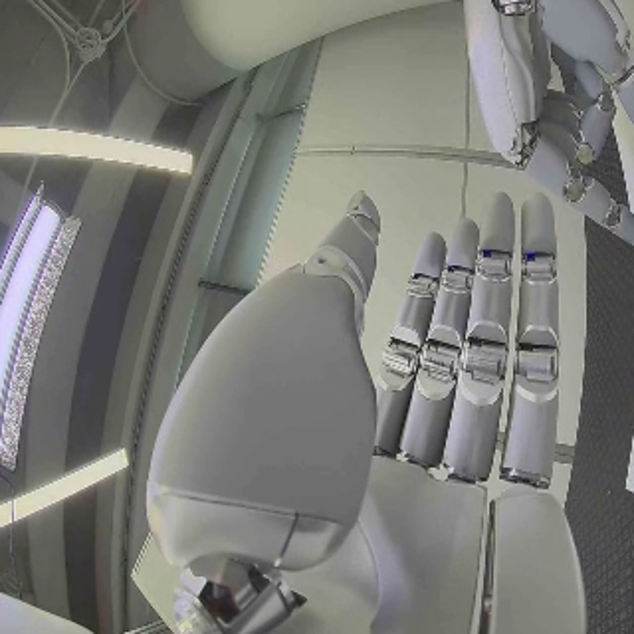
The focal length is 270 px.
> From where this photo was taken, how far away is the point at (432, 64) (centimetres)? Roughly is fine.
97 cm.
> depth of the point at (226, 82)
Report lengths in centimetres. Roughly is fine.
161 cm.
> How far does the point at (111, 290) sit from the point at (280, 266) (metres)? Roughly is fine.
1.36 m.
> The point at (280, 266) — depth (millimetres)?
1210 mm.
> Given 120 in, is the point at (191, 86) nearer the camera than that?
Yes.
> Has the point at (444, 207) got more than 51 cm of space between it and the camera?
Yes.
